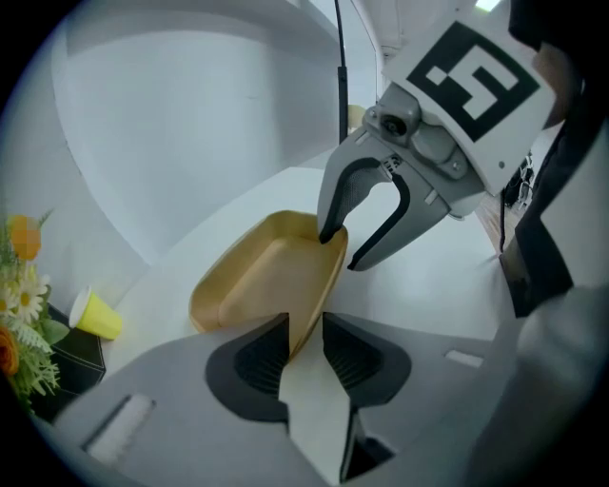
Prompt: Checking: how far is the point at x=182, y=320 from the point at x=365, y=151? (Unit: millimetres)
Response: I get 277 mm.

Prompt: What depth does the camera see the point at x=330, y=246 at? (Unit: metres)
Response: The point at x=330, y=246 sits about 0.198 m away.

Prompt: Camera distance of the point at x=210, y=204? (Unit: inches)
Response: Estimated at 17.9 in.

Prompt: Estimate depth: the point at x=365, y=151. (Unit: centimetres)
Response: Around 10.1 cm.

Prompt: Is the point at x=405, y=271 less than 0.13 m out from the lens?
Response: no

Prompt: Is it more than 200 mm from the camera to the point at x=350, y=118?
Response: yes

